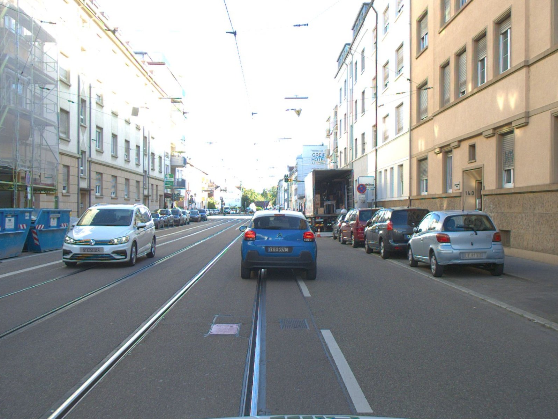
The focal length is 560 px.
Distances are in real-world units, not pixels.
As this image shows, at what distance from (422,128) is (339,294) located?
19279 mm

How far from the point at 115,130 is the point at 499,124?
34.6 metres

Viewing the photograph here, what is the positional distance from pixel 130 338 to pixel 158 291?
379cm

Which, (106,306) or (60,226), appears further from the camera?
(60,226)

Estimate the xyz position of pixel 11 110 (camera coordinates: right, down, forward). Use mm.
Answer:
(-10981, -3846, 23202)

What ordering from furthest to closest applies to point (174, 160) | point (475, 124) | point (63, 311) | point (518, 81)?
point (174, 160) → point (475, 124) → point (518, 81) → point (63, 311)

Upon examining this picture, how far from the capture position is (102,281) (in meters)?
12.0

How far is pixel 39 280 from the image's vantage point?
12.2m

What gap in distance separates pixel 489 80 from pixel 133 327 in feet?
51.3

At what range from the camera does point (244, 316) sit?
8133 millimetres

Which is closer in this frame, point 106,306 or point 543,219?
point 106,306

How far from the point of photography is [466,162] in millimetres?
21616

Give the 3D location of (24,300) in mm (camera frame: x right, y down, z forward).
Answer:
(-4295, 1462, 9554)

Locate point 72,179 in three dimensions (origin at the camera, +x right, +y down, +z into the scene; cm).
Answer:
(-1306, -177, 3579)

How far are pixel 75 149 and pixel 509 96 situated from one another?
27.8 meters

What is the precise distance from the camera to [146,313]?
328 inches

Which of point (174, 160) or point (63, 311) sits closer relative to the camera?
point (63, 311)

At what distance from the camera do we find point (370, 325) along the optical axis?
7.47m

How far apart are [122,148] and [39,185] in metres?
22.4

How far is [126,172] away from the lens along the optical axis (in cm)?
4941

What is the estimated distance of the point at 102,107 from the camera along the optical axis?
4239 centimetres

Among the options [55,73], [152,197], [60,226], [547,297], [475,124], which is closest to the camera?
[547,297]

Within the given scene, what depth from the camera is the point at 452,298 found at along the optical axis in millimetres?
9845
